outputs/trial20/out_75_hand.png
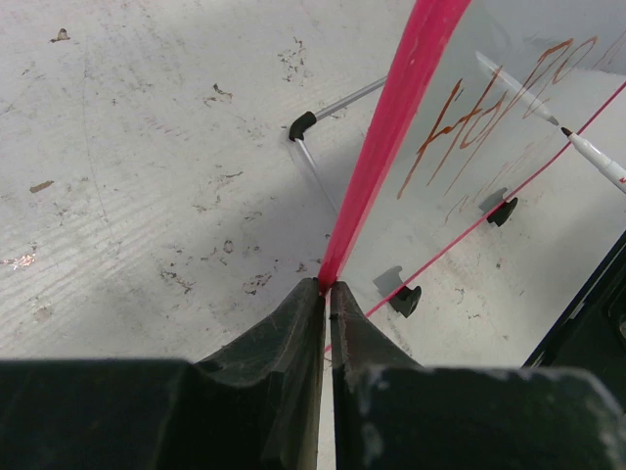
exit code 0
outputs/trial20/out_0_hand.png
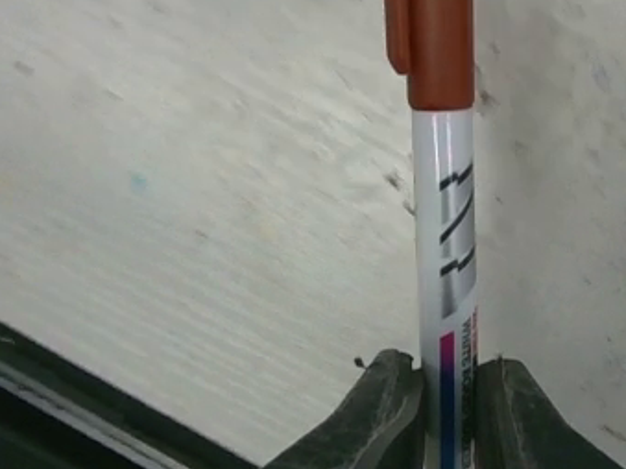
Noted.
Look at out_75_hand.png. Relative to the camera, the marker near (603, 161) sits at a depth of 25 centimeters.
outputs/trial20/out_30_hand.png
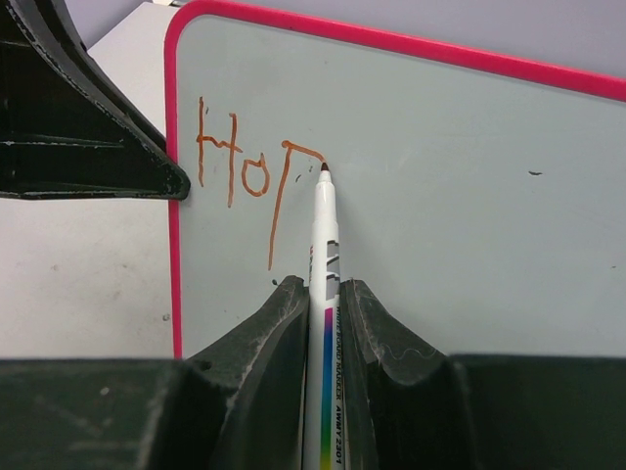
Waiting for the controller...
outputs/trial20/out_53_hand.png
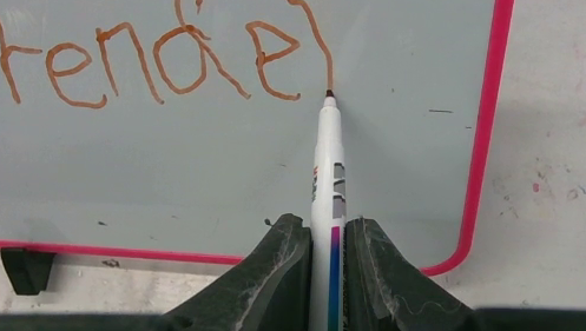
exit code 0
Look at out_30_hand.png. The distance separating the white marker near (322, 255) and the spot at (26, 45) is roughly 15 centimeters.
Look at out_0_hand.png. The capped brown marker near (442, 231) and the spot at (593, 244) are 5 centimeters apart.
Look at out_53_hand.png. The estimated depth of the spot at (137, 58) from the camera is 21 centimeters.
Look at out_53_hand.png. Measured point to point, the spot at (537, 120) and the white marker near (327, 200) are 21 centimeters apart.
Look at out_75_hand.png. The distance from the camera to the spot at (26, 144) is 25 centimeters.
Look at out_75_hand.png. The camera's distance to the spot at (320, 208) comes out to 33 centimeters.
